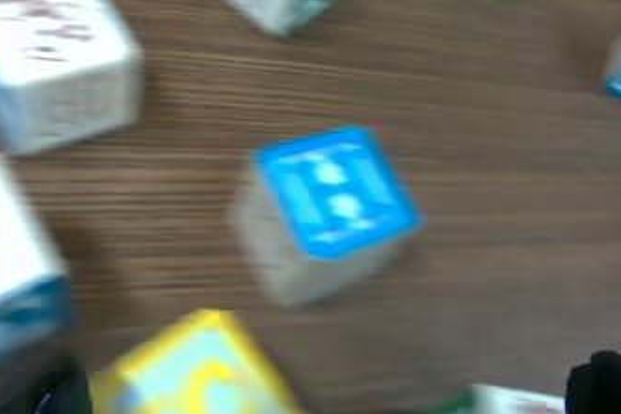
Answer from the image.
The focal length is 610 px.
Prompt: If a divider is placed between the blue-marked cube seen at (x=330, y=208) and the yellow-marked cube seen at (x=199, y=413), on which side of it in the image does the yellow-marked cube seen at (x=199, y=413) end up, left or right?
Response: left

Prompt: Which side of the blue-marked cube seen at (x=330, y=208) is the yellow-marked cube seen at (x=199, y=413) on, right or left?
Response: left

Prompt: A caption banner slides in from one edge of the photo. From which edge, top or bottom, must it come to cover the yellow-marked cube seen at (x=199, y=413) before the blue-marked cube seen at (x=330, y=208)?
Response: bottom

